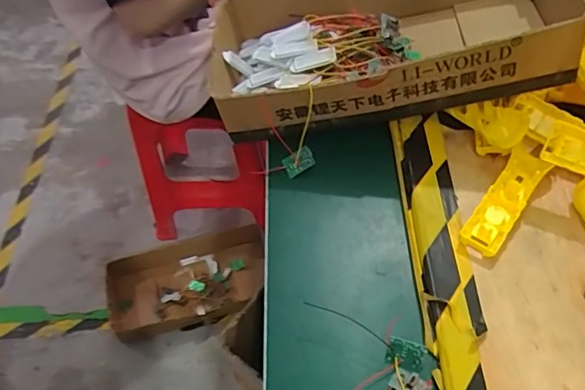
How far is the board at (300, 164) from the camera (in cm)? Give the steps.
Edge pixels: (285, 170), (313, 154)
Physical size ≈ 3.8 cm
Apparent size = √((313 - 285)² + (170 - 154)²) = 32 px
Focal length ≈ 500 px
Distance = focal length · physical size / apparent size = 500 · 3.8 / 32 = 59.4 cm
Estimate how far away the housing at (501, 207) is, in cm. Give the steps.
Edge pixels: (533, 150), (469, 248)
Physical size ≈ 12.7 cm
Apparent size = √((533 - 469)² + (248 - 150)²) = 117 px
Distance = focal length · physical size / apparent size = 500 · 12.7 / 117 = 54.3 cm
